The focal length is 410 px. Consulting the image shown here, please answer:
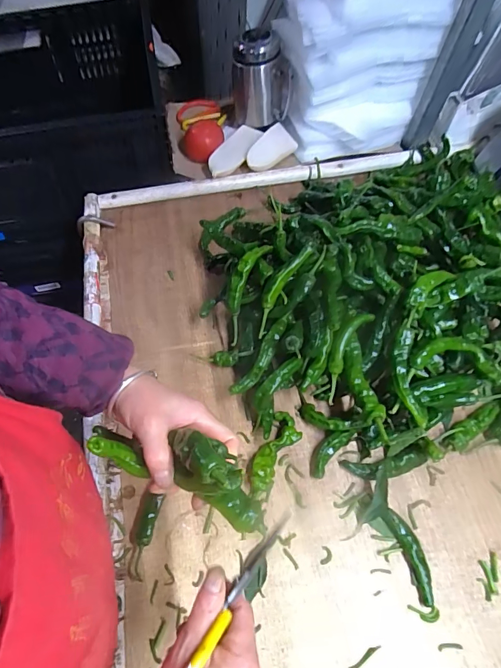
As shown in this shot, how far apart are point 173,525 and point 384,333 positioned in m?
0.36

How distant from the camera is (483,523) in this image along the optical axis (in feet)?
1.66

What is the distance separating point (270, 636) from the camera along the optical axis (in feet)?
1.41

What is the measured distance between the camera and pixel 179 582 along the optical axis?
44.5cm

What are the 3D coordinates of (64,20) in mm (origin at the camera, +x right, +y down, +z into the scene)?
(-399, -660, 878)

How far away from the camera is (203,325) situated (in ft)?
2.04

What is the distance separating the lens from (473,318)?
0.59 meters

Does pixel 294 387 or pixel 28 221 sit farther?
pixel 28 221

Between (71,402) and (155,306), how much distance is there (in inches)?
12.14

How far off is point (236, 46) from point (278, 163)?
0.20 meters

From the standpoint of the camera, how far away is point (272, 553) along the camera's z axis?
0.47 meters

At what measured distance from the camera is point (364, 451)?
0.53 m

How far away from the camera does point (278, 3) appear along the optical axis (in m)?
0.78

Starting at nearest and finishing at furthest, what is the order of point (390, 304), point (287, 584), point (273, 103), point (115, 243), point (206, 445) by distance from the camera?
point (206, 445) → point (287, 584) → point (390, 304) → point (115, 243) → point (273, 103)

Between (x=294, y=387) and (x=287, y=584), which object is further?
(x=294, y=387)

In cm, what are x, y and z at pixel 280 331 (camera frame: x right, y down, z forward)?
(3.6, -0.2, 54.6)

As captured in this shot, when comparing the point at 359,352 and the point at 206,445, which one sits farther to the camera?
the point at 359,352

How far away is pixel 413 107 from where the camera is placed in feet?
2.54

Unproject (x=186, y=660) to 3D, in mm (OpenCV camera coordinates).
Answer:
(-44, 224, 263)

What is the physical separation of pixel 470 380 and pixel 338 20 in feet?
1.70

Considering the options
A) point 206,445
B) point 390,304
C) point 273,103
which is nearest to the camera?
point 206,445

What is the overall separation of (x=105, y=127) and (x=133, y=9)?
0.39 meters

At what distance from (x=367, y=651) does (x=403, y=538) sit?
4.86 inches
